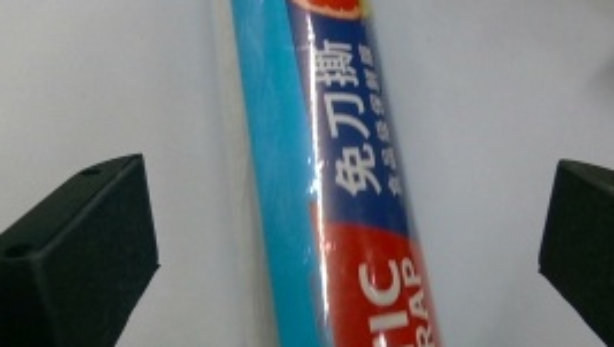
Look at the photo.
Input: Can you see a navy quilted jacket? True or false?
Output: False
Input: Please tell me the depth of the roll @ x=334, y=207 as seen from the camera. Use cm. Reply in plain English.
Output: About 13.7 cm from the camera.
Input: Is point x=474, y=267 less than 44 cm out from the lens? True or false?
Output: True
Input: Is point x=166, y=58 further back in the scene than point x=392, y=313? True or false?
Output: True
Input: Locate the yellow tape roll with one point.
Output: There isn't a yellow tape roll in this view.
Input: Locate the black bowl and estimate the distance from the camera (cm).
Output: I can't answer that: there isn't a black bowl in the photo.
